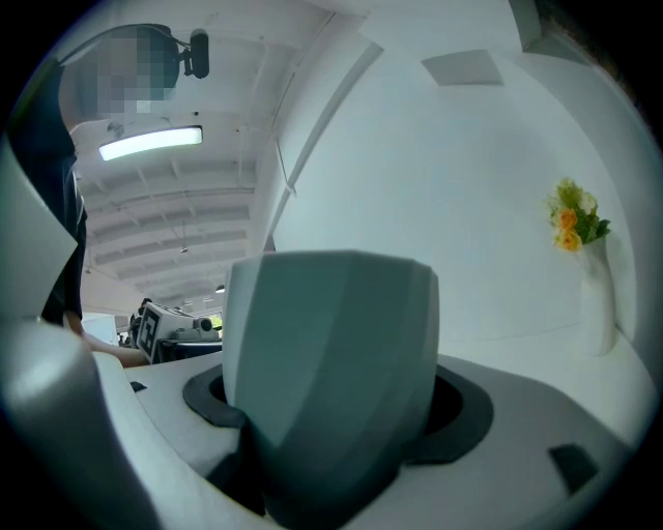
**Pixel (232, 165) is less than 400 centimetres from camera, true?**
yes

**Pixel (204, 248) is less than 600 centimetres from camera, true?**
yes

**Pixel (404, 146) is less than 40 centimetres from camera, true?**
no

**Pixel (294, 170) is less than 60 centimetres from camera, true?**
no

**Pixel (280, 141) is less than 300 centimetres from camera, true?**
yes

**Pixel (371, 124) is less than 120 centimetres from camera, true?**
yes

